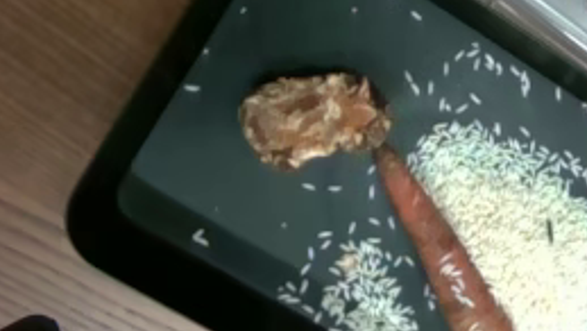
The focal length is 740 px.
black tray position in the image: 184,150
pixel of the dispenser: dispenser not found
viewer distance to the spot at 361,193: 36.5 cm
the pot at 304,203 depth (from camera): can't see any pot
